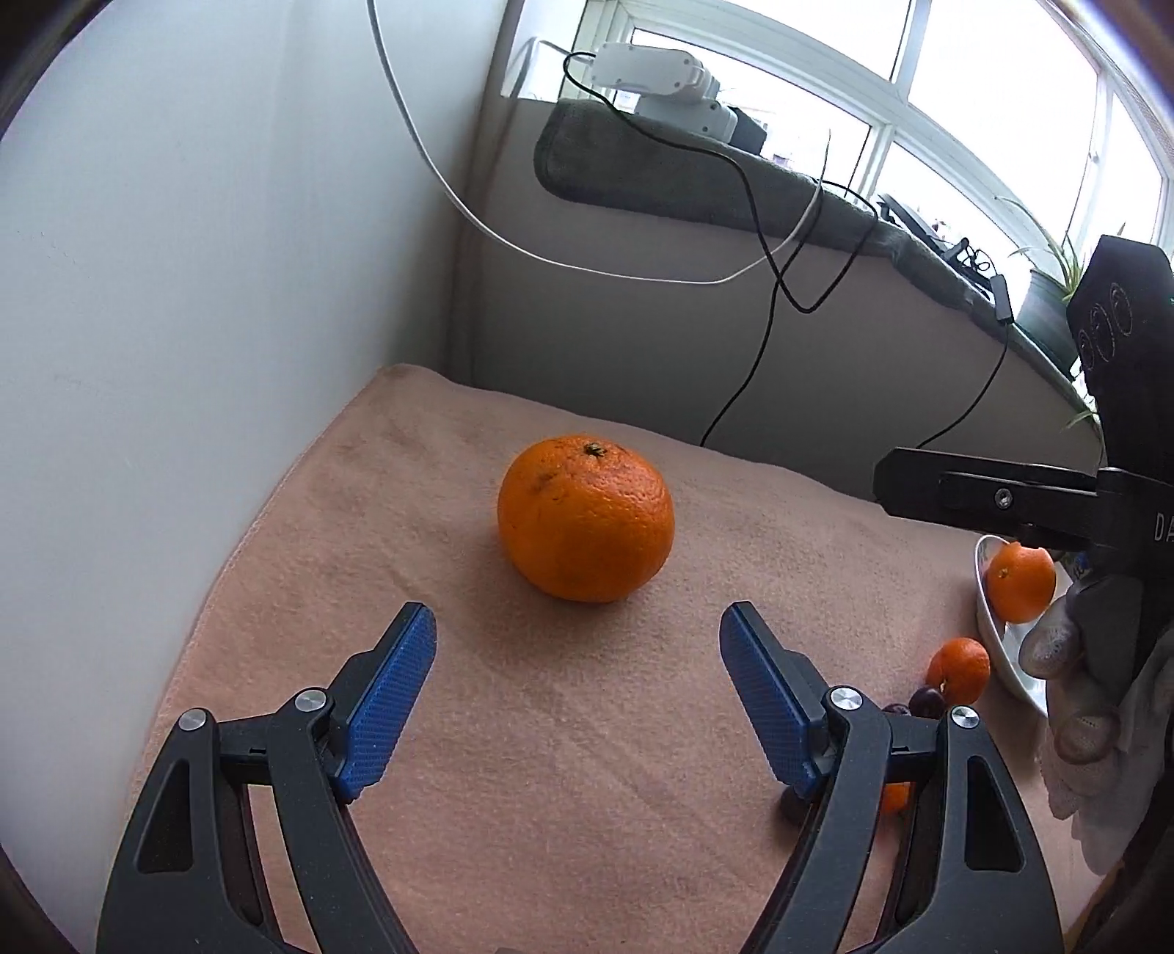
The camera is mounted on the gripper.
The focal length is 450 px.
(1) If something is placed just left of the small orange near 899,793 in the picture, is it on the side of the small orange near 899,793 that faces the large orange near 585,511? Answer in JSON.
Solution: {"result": "yes"}
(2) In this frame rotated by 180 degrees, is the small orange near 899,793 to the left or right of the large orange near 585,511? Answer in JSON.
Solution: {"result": "left"}
